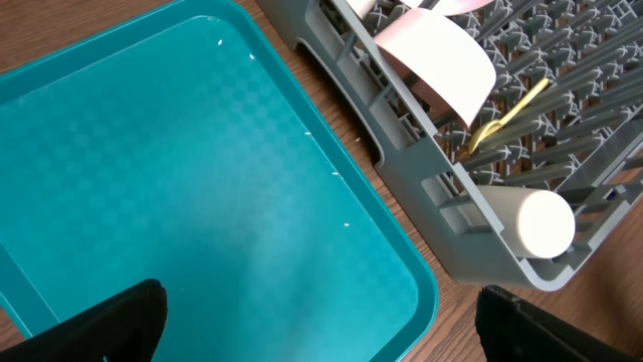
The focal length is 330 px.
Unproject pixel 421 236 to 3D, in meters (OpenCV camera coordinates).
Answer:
(0.108, 0.060, 0.356)

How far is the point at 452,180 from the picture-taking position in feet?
0.94

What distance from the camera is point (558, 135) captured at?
400mm

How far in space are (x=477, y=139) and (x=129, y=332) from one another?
1.139 feet

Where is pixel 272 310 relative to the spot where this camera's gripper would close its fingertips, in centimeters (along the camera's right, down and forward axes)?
(-4.5, 8.5, 20.7)

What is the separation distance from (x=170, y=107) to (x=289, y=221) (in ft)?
0.52

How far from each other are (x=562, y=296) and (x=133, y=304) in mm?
466

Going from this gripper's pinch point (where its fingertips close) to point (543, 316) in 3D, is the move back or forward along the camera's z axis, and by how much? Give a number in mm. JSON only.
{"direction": "back", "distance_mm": 23}

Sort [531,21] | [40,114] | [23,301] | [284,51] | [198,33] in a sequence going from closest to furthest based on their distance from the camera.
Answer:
[23,301] < [40,114] < [198,33] < [284,51] < [531,21]

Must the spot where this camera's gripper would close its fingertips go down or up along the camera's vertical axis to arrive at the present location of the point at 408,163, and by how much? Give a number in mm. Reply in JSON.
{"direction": "up", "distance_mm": 51}

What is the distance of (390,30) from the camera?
0.863 feet

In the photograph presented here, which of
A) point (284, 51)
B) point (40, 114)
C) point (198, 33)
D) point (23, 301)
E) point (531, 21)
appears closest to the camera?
point (23, 301)

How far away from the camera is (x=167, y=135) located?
30.6 centimetres

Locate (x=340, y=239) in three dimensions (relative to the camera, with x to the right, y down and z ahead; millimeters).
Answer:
(18, 58, 329)

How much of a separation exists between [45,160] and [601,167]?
1.862 feet

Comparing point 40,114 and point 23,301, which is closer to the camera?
point 23,301

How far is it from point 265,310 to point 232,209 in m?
0.10

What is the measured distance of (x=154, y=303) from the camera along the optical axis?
3.51 inches

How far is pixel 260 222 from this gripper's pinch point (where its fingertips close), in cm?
22.6

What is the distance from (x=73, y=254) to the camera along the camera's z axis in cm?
27.2

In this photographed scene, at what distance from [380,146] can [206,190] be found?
0.565 feet

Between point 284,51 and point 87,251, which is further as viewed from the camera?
point 284,51

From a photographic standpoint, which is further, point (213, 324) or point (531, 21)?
point (531, 21)

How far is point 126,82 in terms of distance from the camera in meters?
0.30

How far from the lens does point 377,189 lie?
0.35 meters

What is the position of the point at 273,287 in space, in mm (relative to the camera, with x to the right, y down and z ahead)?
(-46, 98, 306)

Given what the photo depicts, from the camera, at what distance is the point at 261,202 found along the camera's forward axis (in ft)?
1.04
